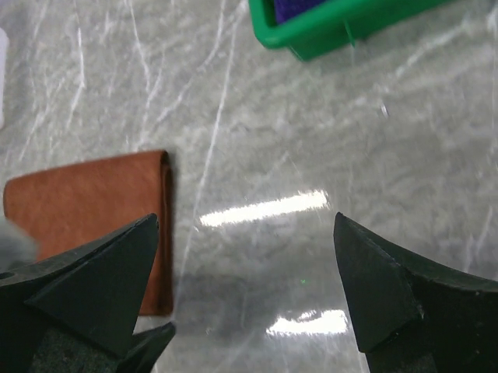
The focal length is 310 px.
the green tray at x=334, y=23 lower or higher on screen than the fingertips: higher
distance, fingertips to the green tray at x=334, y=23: 0.154 meters
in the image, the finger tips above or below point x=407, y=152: below
